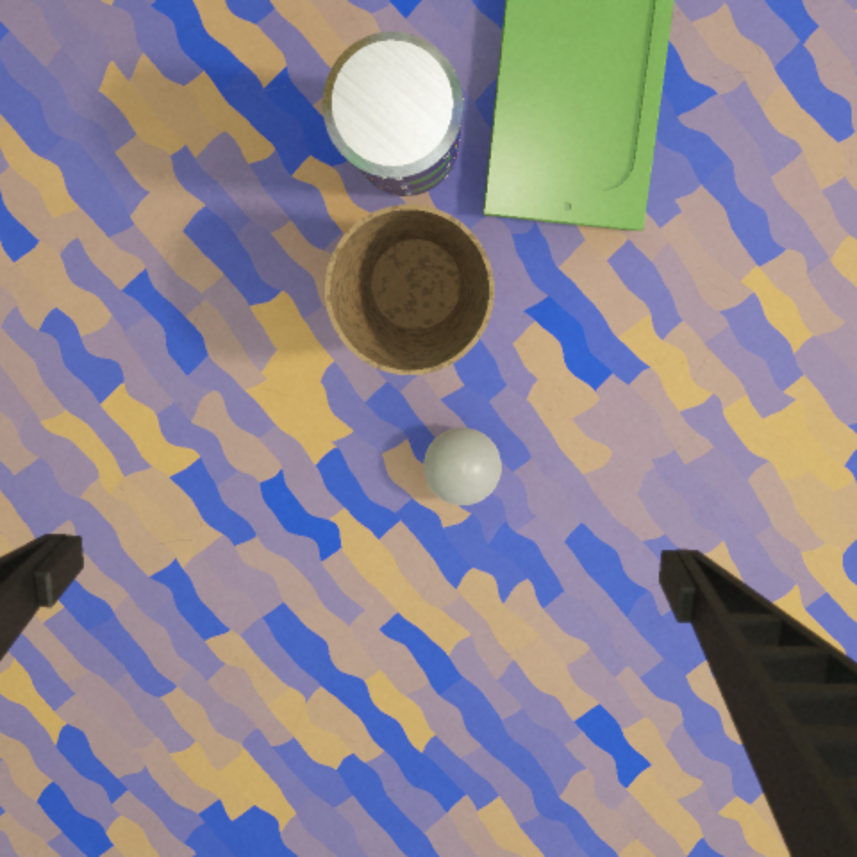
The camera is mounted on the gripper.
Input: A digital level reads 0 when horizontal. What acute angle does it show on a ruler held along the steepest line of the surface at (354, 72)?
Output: approx. 1°
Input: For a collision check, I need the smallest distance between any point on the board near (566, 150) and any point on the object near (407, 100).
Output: approx. 0.016 m
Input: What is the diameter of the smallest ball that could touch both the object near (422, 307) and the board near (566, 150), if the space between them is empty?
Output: approx. 0.021 m
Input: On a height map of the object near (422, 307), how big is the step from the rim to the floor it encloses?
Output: approx. 0.093 m
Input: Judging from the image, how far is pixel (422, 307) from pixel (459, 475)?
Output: approx. 0.090 m
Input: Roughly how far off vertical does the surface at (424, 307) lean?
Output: approx. 90°
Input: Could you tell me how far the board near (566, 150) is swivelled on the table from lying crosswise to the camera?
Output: approx. 84°
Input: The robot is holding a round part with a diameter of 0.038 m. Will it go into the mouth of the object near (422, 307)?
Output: yes
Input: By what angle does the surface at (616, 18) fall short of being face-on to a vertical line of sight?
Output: approx. 0°
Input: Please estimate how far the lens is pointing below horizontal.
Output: approx. 80°
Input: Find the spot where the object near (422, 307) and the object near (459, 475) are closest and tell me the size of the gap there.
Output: approx. 0.046 m
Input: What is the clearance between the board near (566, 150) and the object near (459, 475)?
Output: approx. 0.107 m
